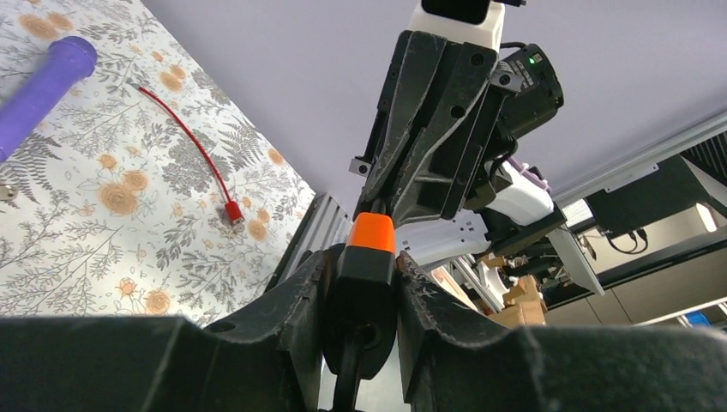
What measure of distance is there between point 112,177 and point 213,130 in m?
0.231

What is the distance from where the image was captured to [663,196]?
0.826 meters

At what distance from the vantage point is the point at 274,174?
2.491 ft

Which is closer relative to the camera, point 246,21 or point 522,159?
point 246,21

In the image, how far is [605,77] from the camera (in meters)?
0.677

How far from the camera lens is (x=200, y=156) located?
0.615 metres

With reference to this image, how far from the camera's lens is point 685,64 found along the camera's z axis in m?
0.649

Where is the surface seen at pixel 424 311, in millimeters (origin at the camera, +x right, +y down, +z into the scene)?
(14, 23, 84)

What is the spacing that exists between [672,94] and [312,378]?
2.841ft

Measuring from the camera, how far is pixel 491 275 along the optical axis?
58.26 inches

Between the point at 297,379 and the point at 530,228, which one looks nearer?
the point at 297,379

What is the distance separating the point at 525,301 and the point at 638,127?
2.958 m

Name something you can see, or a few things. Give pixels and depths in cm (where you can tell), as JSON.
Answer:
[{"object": "lock", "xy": [370, 234], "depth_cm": 13.2}, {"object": "red wire", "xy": [195, 140]}, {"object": "purple handle", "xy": [38, 90], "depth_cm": 41.6}]

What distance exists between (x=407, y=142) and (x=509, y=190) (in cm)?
28.8

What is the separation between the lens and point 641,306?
151.18 inches

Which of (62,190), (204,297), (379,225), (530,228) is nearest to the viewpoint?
(379,225)

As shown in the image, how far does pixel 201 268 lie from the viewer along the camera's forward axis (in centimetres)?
50.9

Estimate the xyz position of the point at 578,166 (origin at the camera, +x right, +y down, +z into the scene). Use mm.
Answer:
(450, -91, 773)
